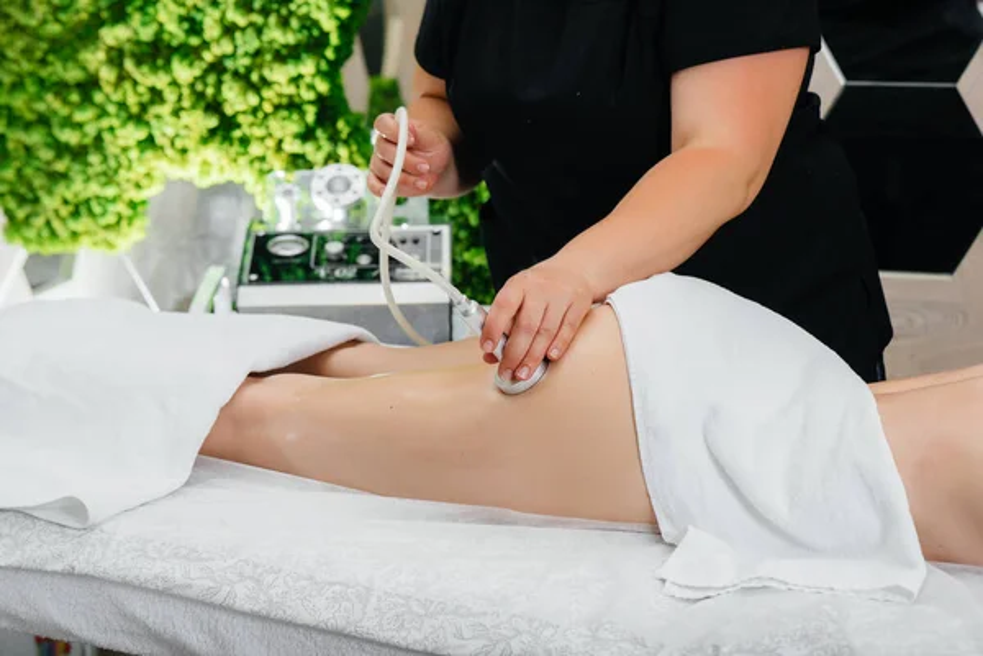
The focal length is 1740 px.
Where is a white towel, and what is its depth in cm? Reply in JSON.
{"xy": [761, 451], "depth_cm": 213.7}
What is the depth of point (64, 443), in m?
2.319
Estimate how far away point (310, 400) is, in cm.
235.7
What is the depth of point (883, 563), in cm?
207.3
